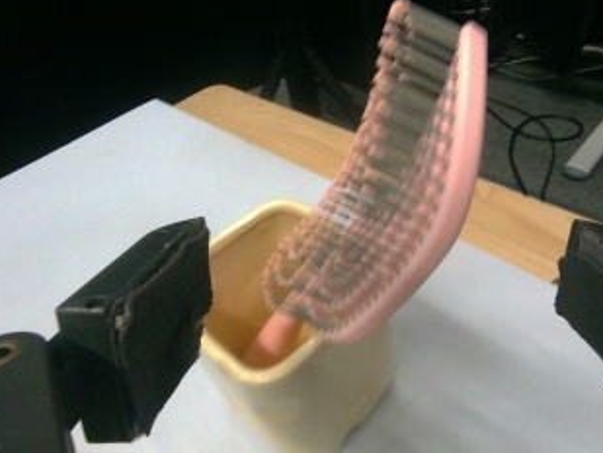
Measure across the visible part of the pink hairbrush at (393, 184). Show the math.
Real size ~ 10.5 cm
Endpoints: (322, 332), (472, 23)
Apparent size = sqrt((472 - 322)**2 + (332 - 23)**2) = 343 px
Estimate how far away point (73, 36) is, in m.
1.061
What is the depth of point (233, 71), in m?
1.432
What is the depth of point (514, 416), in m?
0.233
